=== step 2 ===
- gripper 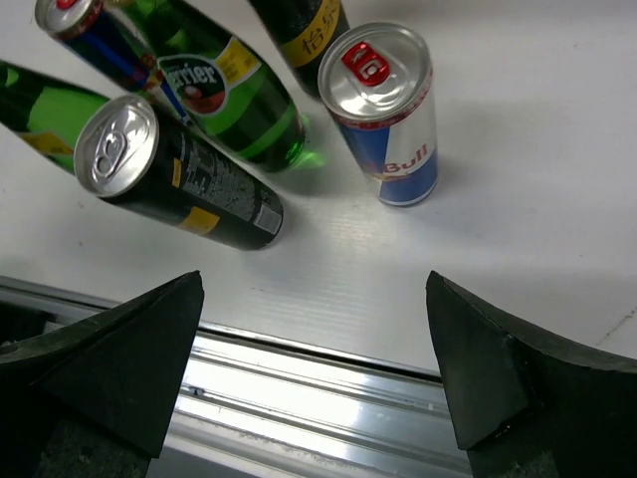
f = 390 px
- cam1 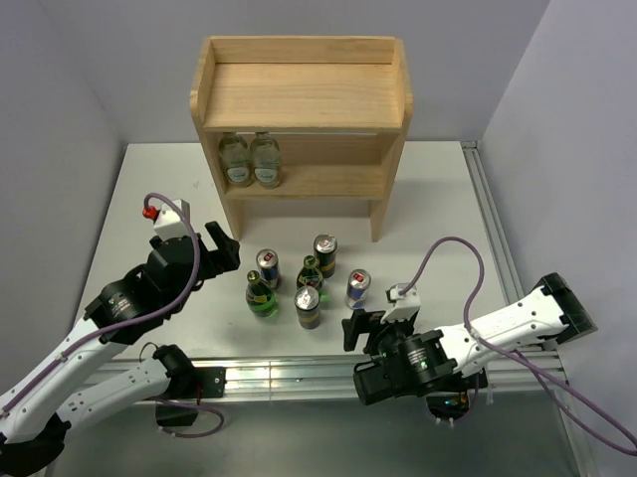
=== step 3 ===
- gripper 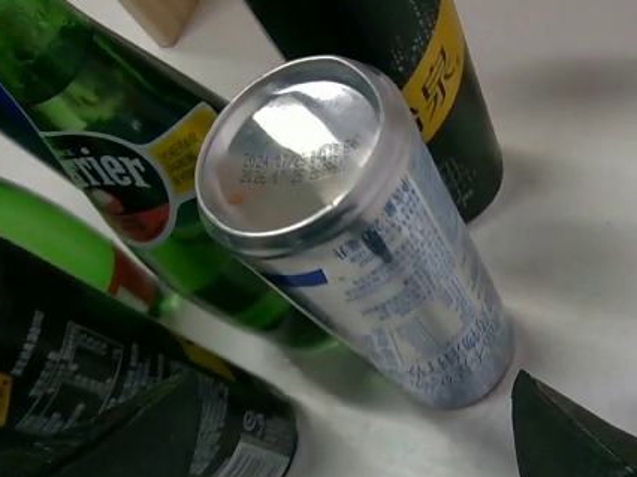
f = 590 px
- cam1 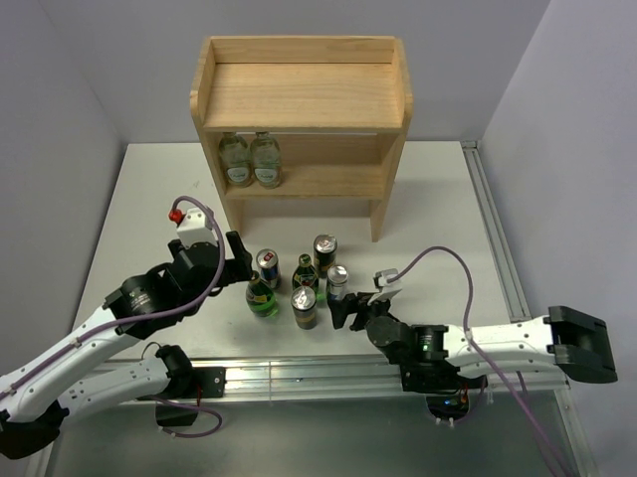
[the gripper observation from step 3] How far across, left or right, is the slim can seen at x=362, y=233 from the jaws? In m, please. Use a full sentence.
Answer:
Relative to the jaws, the side-to-side position of the slim can seen at x=362, y=233 is 0.003 m to the right.
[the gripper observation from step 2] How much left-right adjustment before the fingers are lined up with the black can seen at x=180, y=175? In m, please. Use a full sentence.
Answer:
The lateral move that lines the hand up with the black can seen at x=180, y=175 is 0.072 m to the left.
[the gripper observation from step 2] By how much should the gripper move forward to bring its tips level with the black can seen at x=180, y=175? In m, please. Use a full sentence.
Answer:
Depth-wise, along the approach, the black can seen at x=180, y=175 lies in front of the fingers by 0.075 m.
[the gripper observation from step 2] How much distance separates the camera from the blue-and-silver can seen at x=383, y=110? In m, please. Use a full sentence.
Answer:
Seen from the camera, the blue-and-silver can seen at x=383, y=110 lies at a depth of 0.177 m.
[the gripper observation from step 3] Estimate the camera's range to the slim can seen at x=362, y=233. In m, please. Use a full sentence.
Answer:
From the lens, the slim can seen at x=362, y=233 is about 0.125 m away.
